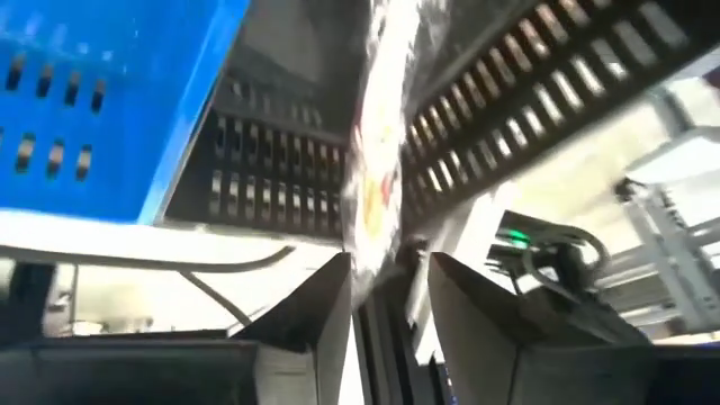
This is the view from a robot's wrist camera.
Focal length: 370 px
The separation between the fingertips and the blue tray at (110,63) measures 11.9 centimetres.
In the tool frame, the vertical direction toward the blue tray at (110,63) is up.
